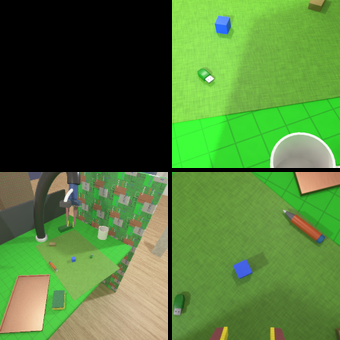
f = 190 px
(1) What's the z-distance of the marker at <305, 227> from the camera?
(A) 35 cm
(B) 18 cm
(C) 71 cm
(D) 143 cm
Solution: (A) 35 cm
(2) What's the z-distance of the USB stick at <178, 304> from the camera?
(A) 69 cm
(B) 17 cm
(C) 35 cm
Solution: (C) 35 cm
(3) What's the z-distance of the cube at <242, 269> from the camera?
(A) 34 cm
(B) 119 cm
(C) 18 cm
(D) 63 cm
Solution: (A) 34 cm
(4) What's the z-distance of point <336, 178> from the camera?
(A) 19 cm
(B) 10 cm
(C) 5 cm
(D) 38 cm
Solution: (D) 38 cm
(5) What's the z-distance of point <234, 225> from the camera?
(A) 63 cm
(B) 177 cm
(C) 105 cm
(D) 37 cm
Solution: (D) 37 cm
